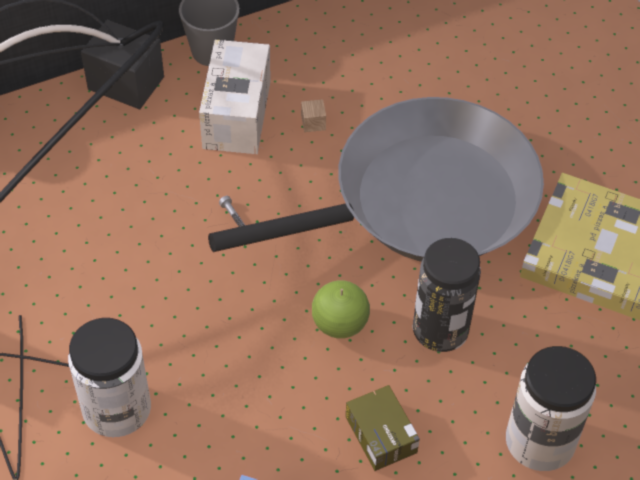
I'm trying to figure out if the cup @ (206, 19) or the jar @ (446, 294) is closer to the camera. Which? Tell me briefly.
Looks like the jar.
How far is the bolt @ (231, 210) from me, looking through this camera? Answer in a sentence.
I'd say 1.60 m.
Is the camera more than 3 m away from the surface at (530, 420)?
no
